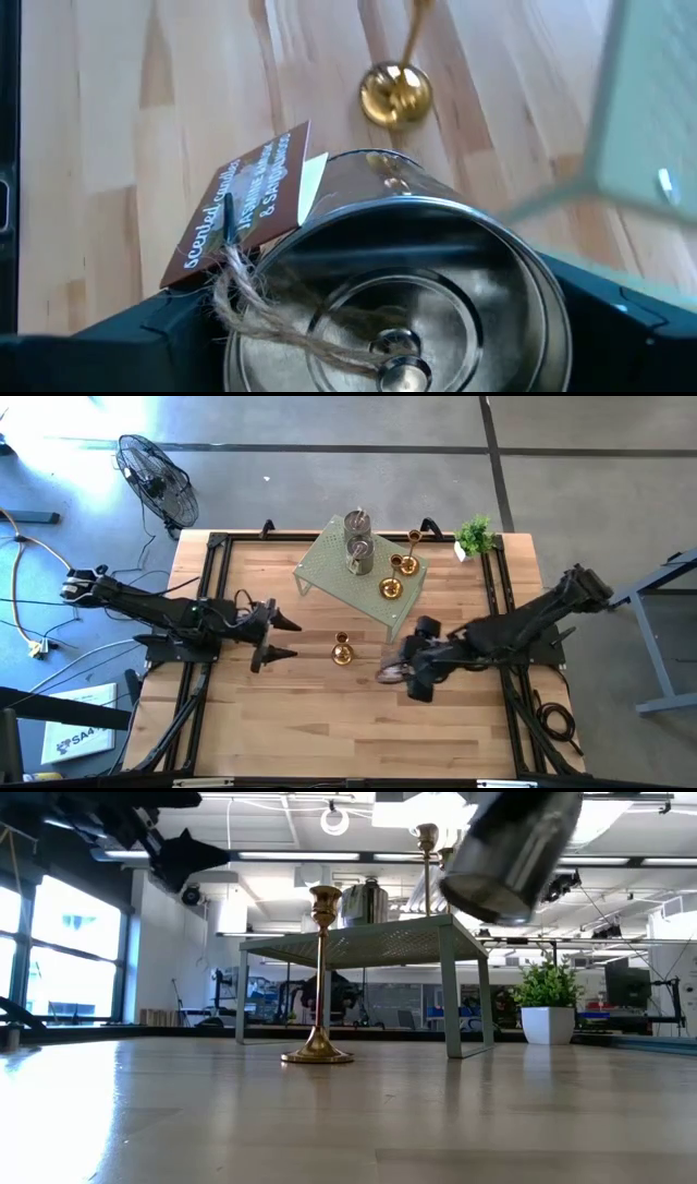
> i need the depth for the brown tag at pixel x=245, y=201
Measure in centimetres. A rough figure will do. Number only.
8
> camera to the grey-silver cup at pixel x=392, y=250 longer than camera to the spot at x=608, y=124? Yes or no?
No
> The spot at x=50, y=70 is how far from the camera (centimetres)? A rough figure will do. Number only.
32
